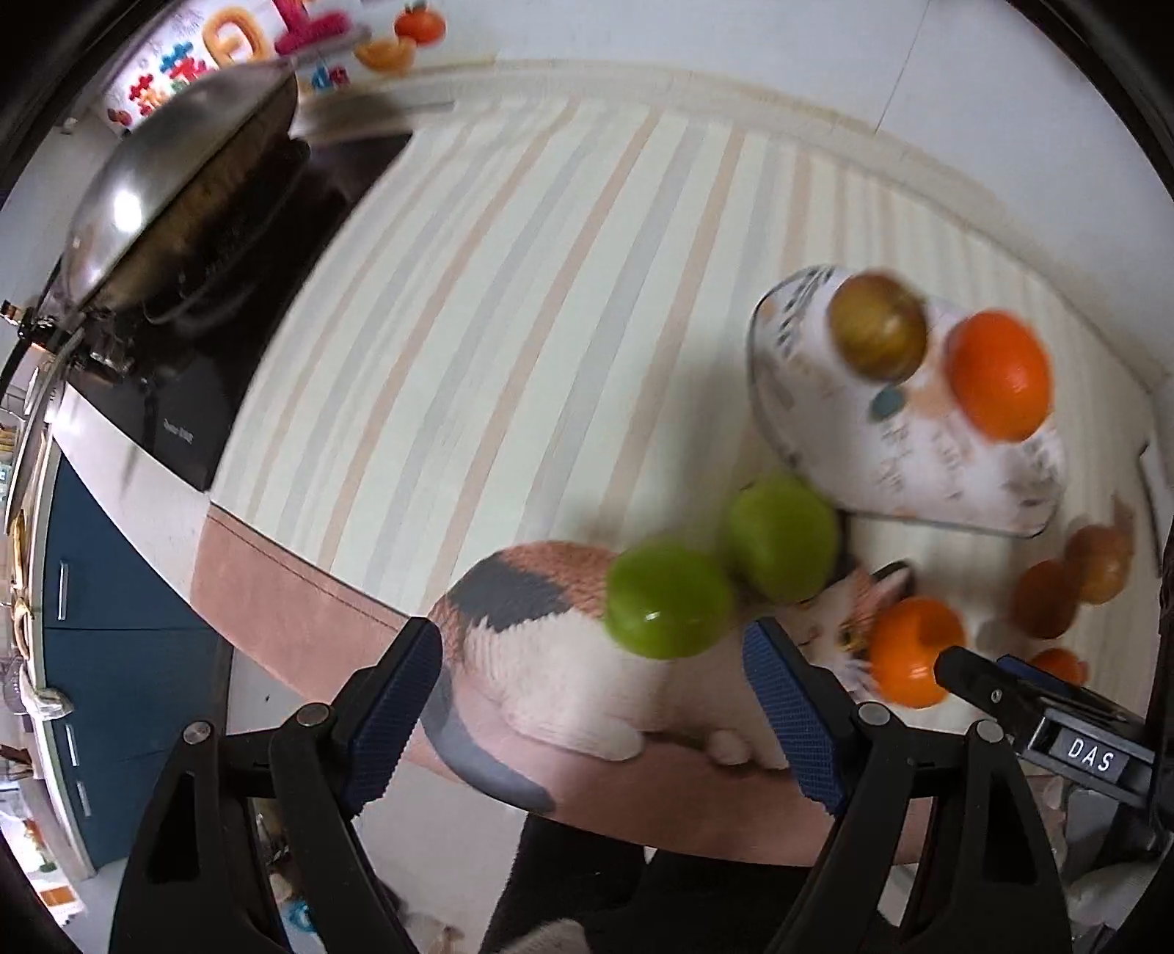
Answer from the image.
If the image were flipped left-to-right, on which side of the brown fruit seen at [874, 316] would the green apple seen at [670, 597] be, left or right? Answer: Right
With the photo rotated by two full turns, is the brown fruit seen at [874, 316] to the right or left of the green apple? Answer: Right
